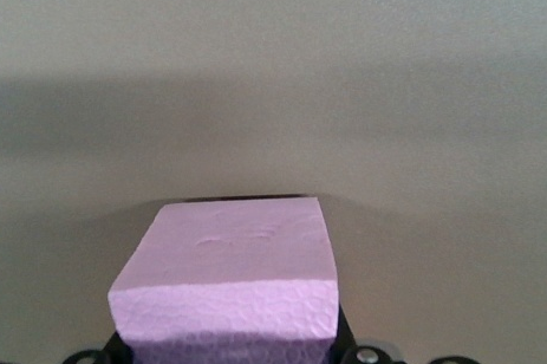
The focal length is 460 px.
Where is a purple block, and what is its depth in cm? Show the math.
Pixel: (223, 299)
Endpoints: (113, 317), (337, 310)
Size in the image = sqrt((337 - 113)^2 + (317 - 310)^2) = 224 px
True size ≈ 5.6 cm
Distance = focal length * true size / size in the image = 460 * 5.6 / 224 = 11.5 cm
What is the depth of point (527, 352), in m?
0.200
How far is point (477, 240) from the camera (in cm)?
18.6
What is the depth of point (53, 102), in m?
0.175
